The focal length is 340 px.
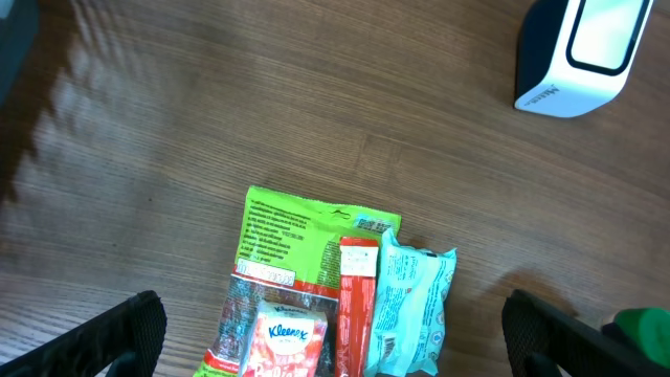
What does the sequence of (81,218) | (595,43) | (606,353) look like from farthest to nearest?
(595,43) > (81,218) > (606,353)

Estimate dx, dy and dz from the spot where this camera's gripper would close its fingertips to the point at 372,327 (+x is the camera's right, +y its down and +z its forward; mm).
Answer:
(31, 82, 189)

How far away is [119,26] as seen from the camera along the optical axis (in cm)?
28.9

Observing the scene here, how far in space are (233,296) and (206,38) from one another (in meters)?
0.23

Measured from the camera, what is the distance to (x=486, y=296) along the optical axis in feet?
1.13

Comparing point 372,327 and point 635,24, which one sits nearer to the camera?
point 372,327

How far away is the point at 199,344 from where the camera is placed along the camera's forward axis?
282mm

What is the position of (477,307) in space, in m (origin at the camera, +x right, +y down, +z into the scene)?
(0.143, 0.119, 0.341)

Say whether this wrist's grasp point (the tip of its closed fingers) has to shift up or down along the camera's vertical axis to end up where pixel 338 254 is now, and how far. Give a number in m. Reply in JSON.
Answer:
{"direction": "down", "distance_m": 0.023}

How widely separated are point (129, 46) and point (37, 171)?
0.13 metres

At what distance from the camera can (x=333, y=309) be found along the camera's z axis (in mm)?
280

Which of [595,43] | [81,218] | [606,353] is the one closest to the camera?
[606,353]

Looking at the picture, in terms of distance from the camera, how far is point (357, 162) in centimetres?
32.6

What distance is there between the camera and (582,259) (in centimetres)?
37.5

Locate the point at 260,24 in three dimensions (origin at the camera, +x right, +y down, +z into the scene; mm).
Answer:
(-71, -154, 317)

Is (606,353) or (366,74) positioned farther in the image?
(366,74)

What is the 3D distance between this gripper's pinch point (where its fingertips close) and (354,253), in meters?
0.19

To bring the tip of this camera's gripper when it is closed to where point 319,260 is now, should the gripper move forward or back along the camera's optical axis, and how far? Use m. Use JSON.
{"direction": "forward", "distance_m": 0.192}

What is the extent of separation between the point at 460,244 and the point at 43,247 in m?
0.36

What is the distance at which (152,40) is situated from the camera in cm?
29.4

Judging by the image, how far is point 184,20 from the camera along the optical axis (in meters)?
0.30

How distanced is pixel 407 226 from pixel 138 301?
0.28 metres

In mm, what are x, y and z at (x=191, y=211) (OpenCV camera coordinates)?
(-123, 19, 289)

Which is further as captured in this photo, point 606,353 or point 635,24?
point 635,24

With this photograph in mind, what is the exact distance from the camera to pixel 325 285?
0.28m

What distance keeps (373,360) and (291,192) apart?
0.16 metres

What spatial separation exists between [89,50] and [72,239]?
0.16 metres
